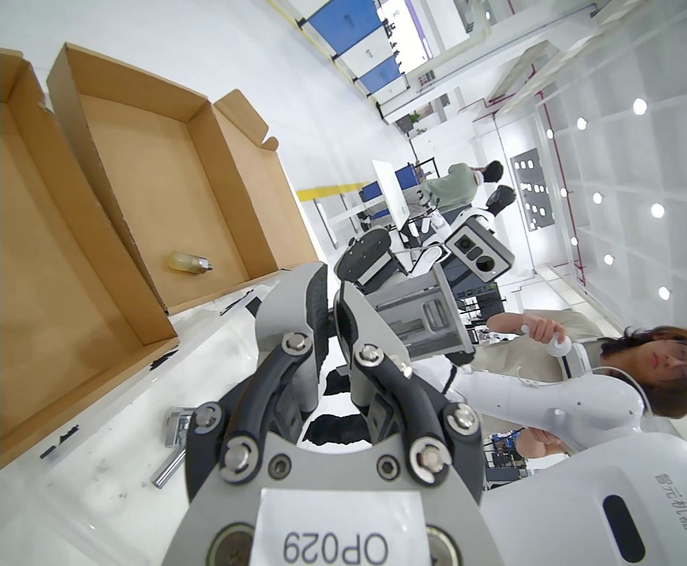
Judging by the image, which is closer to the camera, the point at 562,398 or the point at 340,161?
the point at 562,398

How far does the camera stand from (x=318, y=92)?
10.476ft

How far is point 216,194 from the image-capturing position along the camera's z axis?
0.45 meters

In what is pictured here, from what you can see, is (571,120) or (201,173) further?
(571,120)

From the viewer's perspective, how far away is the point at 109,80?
29.7cm

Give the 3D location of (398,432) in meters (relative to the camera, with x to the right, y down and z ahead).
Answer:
(0.018, 0.040, 0.071)

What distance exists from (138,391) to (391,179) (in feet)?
8.45

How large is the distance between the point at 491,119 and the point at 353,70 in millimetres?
3867

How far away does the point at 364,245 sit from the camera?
22.5 cm

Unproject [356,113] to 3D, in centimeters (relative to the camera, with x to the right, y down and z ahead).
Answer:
(42.7, -332.4, 474.6)

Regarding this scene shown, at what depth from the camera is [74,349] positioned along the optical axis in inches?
9.17

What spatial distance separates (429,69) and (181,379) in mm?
7096

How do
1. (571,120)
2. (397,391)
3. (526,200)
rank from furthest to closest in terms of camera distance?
(526,200), (571,120), (397,391)

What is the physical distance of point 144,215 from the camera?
33.3 cm

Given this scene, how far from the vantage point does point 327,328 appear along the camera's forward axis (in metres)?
0.13

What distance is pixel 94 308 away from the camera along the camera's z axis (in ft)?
0.84

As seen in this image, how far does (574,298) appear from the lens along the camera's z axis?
556.2 centimetres

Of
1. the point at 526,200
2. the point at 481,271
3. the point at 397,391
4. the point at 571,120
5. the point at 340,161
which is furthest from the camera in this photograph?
the point at 526,200

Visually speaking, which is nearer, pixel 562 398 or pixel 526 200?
pixel 562 398

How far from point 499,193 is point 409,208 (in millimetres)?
890

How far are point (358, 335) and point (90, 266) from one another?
0.32 meters

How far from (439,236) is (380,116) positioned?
219.69 inches

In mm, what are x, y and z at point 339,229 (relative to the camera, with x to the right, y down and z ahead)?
(57, -608, 2624)
